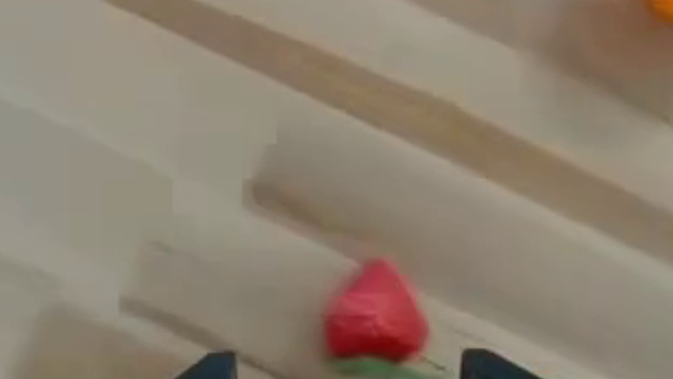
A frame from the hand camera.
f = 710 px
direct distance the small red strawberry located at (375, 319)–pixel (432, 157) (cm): 5.9
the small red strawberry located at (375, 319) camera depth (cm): 21.6
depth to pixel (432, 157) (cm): 24.0
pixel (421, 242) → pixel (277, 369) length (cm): 6.3
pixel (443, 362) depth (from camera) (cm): 23.1
